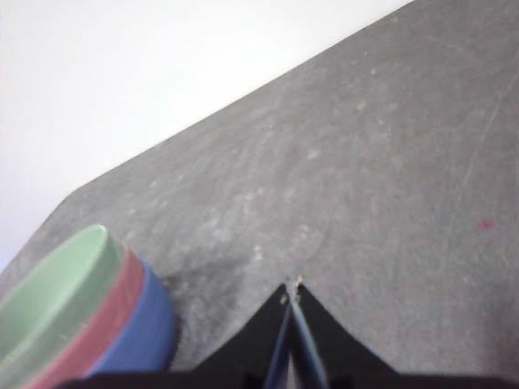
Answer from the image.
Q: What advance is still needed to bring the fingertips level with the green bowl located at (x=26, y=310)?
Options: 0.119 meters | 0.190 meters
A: 0.190 meters
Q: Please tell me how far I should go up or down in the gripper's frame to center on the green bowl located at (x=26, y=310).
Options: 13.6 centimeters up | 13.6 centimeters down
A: 13.6 centimeters down
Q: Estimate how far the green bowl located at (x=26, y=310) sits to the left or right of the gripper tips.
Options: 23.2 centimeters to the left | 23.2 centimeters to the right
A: 23.2 centimeters to the left
